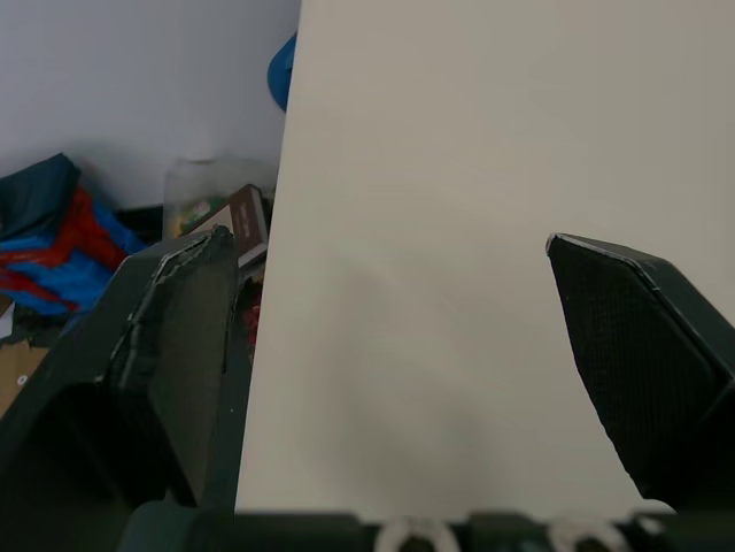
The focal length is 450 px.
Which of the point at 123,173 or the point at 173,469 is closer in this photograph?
the point at 173,469

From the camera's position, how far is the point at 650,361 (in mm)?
66

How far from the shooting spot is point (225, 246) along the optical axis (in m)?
0.091

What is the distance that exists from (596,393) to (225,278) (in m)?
0.073

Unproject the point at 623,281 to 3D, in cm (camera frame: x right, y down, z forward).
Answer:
(4.0, 0.1, 7.1)

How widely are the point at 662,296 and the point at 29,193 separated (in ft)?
3.286

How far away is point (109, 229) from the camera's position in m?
0.870

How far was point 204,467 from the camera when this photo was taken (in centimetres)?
7.2

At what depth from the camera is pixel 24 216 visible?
30.68 inches

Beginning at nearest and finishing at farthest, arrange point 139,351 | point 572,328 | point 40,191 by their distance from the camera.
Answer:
1. point 139,351
2. point 572,328
3. point 40,191

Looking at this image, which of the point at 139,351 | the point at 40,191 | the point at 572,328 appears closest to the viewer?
the point at 139,351

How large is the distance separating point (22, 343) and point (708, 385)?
1101mm

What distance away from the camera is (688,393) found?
0.195 feet

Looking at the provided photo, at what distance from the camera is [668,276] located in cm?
6.8

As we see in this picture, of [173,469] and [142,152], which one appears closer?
[173,469]

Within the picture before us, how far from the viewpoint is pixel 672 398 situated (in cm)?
6.2

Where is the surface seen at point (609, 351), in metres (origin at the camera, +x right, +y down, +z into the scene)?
(0.041, 0.013, 0.076)

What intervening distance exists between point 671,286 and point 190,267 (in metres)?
0.073

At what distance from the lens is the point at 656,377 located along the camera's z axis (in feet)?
0.212

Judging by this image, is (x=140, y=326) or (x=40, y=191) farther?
(x=40, y=191)

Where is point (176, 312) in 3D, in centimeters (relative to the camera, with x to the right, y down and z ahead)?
(-2.7, 0.5, 6.4)

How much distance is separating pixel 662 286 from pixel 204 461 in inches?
2.97
